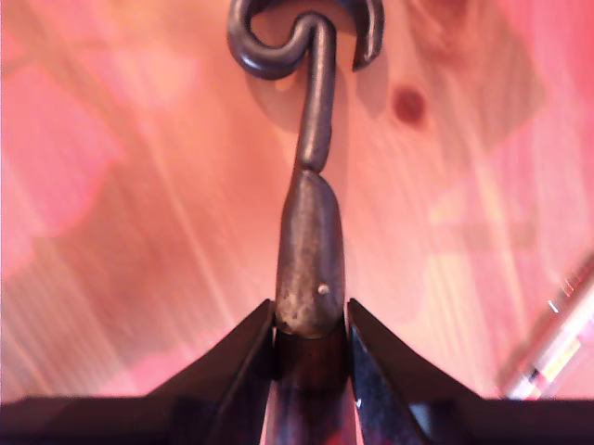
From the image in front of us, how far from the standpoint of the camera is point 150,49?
13.9 cm

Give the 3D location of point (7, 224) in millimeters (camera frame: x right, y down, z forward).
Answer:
(-106, 1, 152)

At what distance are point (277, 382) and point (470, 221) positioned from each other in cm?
9.9

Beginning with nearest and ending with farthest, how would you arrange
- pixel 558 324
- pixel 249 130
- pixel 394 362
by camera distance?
pixel 394 362
pixel 249 130
pixel 558 324

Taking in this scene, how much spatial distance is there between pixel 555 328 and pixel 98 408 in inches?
6.80

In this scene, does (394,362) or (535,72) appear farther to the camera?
(535,72)

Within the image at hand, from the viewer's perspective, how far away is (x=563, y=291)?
0.566 feet

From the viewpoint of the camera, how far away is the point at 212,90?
144 mm

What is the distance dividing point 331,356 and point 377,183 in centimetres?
7.2

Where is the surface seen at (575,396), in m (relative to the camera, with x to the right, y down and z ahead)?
(0.123, 0.079, 0.191)

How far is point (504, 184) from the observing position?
0.160m

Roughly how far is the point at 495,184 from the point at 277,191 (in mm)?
82

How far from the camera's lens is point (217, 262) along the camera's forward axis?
0.161 m

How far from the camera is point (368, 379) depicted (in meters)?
0.099

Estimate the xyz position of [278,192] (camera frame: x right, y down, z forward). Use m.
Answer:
(-0.009, -0.011, 0.155)

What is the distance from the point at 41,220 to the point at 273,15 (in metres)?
0.108

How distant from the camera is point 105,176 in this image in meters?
0.149

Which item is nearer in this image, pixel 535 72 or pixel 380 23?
pixel 380 23

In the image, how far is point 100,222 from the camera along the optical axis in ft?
0.505

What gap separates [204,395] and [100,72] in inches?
4.48

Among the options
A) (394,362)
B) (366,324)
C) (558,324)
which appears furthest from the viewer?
(558,324)

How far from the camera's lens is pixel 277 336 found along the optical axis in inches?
4.40

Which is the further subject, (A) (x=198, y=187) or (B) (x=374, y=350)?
(A) (x=198, y=187)
